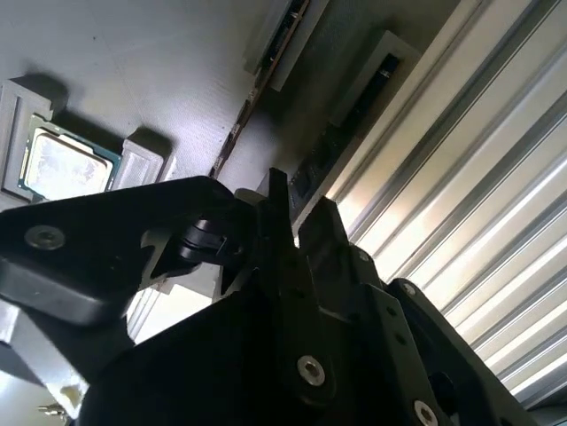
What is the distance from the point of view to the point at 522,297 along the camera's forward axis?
20.7 centimetres

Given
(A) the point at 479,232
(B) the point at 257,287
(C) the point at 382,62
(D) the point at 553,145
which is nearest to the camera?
(B) the point at 257,287

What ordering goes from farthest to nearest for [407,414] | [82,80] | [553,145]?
1. [553,145]
2. [82,80]
3. [407,414]

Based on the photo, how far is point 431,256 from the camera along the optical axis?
19.3cm

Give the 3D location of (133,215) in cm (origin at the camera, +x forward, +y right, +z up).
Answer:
(8.6, -3.7, -0.1)

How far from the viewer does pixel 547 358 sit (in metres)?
0.23

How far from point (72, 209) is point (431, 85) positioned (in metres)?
0.14

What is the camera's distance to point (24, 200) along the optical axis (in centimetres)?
16.0

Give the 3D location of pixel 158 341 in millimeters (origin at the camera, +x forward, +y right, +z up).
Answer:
(65, -23, -24)

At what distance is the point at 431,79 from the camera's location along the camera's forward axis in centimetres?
14.8

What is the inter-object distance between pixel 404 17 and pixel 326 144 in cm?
5.5

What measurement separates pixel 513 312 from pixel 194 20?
23.5 cm

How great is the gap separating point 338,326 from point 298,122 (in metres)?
0.09

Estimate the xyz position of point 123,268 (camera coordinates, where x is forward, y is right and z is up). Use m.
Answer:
(0.071, -0.033, -0.011)

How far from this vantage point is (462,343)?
9.7 centimetres

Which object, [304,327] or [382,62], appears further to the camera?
[382,62]

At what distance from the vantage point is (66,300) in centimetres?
6.4

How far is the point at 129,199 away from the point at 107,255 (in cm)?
2.2

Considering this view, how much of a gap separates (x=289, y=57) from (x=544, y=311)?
8.47 inches

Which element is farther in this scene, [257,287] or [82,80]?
[82,80]

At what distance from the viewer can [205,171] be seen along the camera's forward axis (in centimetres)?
16.1

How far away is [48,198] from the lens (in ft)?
0.51
